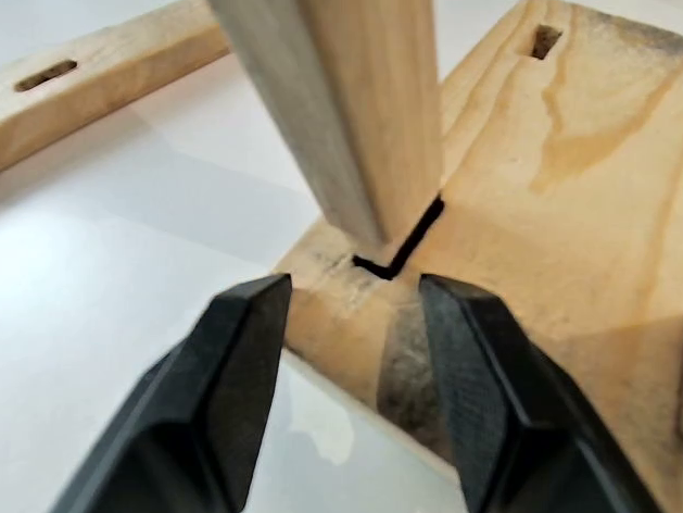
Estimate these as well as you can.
Q1. For this image, determine the depth of the point at (476,166).
A1. About 0.125 m.

Q2. How big is the depth gap between the point at (522,173) and the point at (487,308)?
A2. About 0.054 m.

Q3. Along the viewing direction, how far away is the seat board at (558,182)?
A3. About 0.119 m.

Q4. Is the camera more than 0.2 m away from the point at (606,299)? Yes or no?
A4. No.

Q5. Find the distance between the point at (630,130) and the camera.
A5. About 0.129 m.

Q6. Is the point at (303,311) nearer the camera than the point at (481,146), or is it the reverse?
A6. The point at (303,311).

